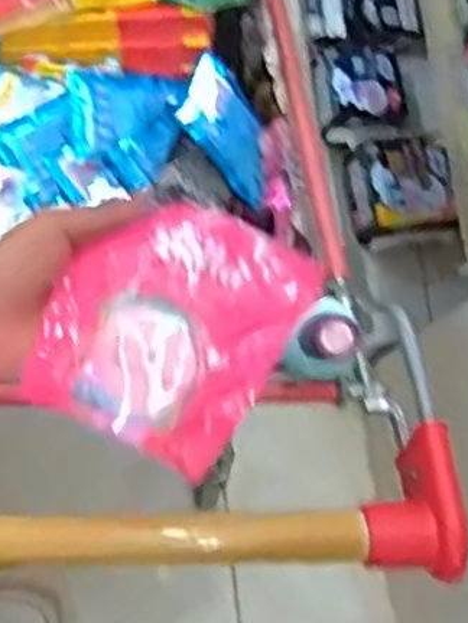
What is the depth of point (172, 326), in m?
0.45
